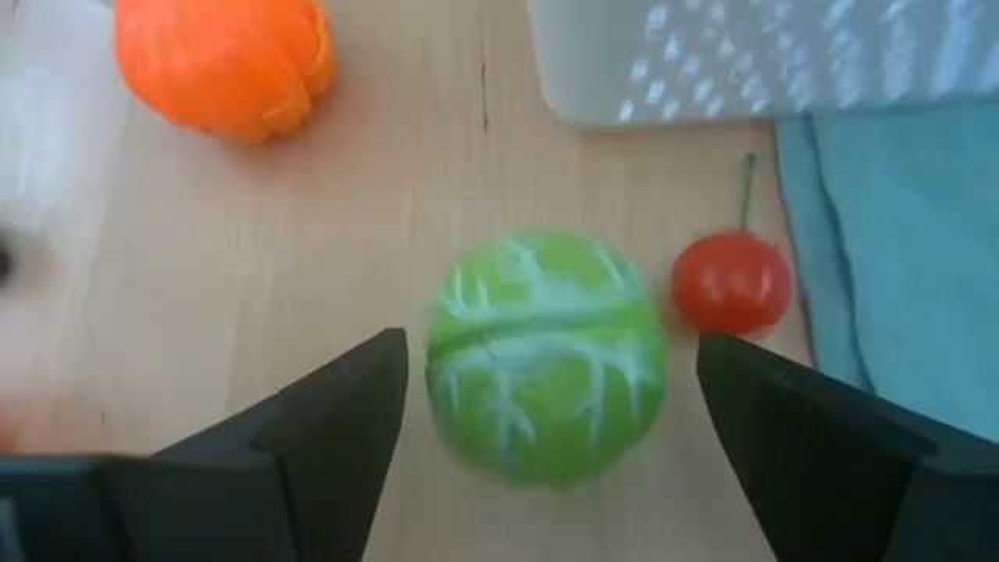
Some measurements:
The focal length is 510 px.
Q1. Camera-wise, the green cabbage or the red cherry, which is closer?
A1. The green cabbage

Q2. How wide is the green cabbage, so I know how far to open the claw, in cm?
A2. 4.5 cm

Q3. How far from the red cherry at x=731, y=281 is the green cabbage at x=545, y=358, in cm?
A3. 5.1 cm

